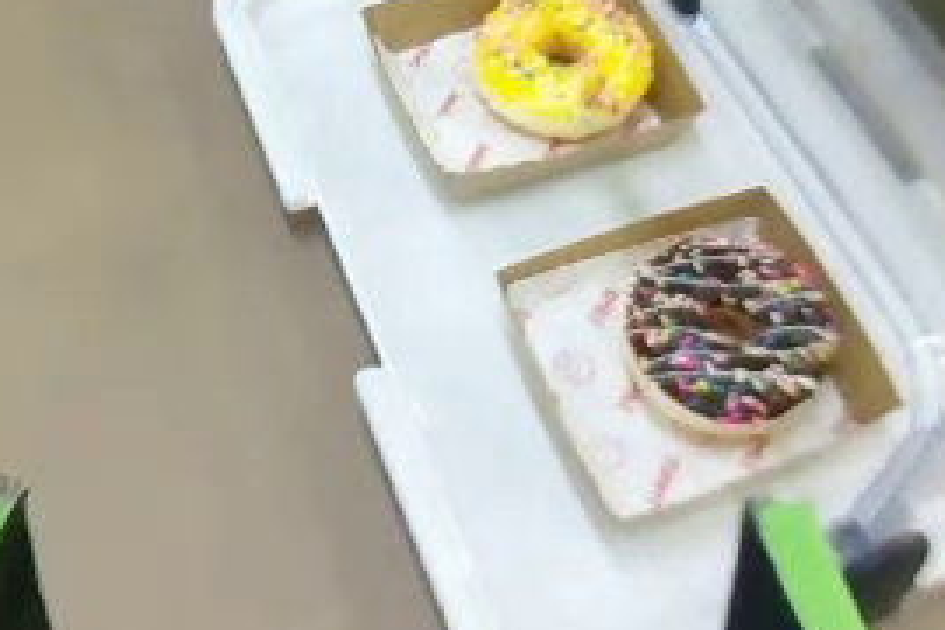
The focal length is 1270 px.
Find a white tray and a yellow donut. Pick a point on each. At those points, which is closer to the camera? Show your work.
White tray: at (586, 621), depth ≈ 48.3 cm
Yellow donut: at (561, 61), depth ≈ 65.5 cm
Compare the depths: 48.3 < 65.5
Answer: white tray
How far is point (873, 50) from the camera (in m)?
0.44
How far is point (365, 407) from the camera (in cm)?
53.3
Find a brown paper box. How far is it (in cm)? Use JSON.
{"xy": [453, 8], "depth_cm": 68.6}
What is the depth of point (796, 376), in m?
0.51
